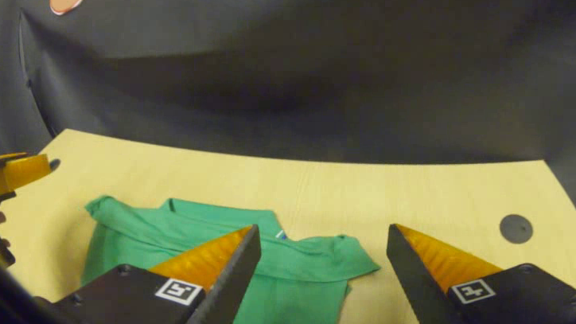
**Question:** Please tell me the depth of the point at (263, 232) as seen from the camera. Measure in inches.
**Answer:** 10.8

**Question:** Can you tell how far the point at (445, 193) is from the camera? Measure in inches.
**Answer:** 11.2

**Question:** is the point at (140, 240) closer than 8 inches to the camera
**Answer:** no

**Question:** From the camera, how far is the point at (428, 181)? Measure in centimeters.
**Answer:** 30.5

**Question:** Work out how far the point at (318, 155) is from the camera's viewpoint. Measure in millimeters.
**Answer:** 415

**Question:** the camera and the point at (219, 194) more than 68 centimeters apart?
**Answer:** no

